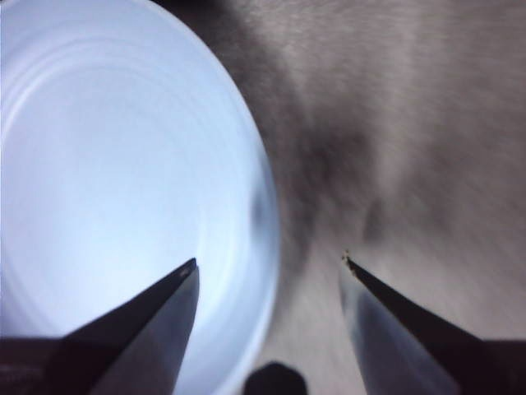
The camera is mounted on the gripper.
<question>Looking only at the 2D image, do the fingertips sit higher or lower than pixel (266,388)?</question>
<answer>higher</answer>
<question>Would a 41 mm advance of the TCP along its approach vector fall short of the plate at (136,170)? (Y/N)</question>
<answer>Y</answer>
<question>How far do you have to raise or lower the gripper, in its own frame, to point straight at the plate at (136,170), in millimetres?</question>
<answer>up: 20 mm</answer>
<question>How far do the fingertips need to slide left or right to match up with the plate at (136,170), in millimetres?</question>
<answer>left: 64 mm</answer>
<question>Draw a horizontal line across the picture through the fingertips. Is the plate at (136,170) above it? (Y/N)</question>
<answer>Y</answer>
